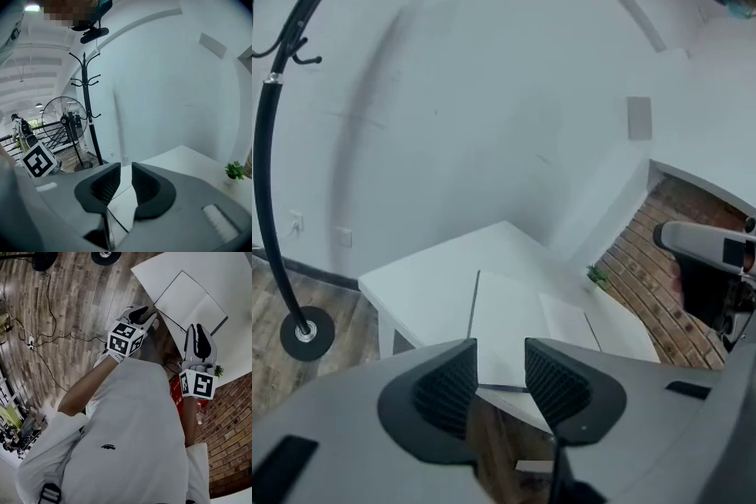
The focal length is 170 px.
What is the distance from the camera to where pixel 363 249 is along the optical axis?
2.273 feet

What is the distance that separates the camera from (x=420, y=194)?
63.9 cm

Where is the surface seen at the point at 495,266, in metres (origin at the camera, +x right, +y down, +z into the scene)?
(-0.019, 0.032, 0.385)

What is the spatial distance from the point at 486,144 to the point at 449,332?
664 mm

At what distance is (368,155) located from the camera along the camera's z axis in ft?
1.61

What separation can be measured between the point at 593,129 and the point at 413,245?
103.2 cm

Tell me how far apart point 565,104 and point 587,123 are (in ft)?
0.48

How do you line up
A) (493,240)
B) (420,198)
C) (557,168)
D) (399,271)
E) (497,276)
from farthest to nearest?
(557,168), (420,198), (493,240), (497,276), (399,271)

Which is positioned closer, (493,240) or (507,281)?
(507,281)

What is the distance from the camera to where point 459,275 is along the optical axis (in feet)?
0.98

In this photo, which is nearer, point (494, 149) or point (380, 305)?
point (380, 305)

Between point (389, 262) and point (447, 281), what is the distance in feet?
2.30

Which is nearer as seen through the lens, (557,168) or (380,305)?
(380,305)

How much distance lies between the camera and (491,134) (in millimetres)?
581

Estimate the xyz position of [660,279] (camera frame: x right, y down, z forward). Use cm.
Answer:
(73.2, 12.5, 60.3)

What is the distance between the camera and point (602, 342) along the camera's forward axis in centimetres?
34.2

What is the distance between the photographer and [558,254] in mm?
952

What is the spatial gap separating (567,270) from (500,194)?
43.7 cm

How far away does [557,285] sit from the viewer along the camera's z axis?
46.5cm

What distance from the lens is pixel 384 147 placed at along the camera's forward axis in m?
0.50

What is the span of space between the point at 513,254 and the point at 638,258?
70.7cm

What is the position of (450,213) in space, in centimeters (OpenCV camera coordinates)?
(-24.1, -17.2, 72.3)

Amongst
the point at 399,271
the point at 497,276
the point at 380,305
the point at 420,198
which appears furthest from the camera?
the point at 420,198
